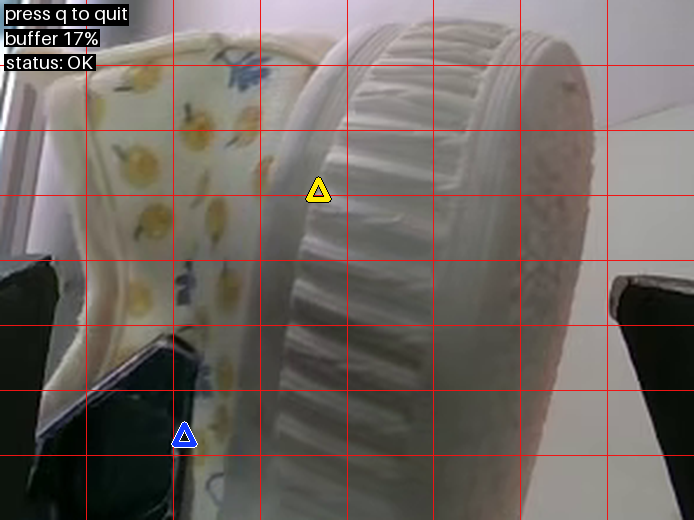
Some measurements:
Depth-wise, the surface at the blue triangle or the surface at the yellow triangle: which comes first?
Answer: surface at the yellow triangle
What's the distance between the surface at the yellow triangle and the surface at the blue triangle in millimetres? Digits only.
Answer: 43
